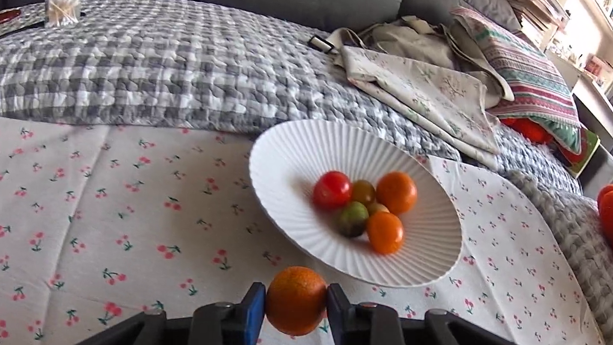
To grasp the red tomato at (x=333, y=189), the gripper must open about 0.035 m.
From the lens, the cherry-print cloth at (x=82, y=227) is about 0.214 m away.
Of the striped pillow at (x=544, y=100) and the white ribbed plate at (x=294, y=152), the more remote from the camera is the striped pillow.
Judging by eye, the red tomato at (x=333, y=189) is 0.285 m from the camera.
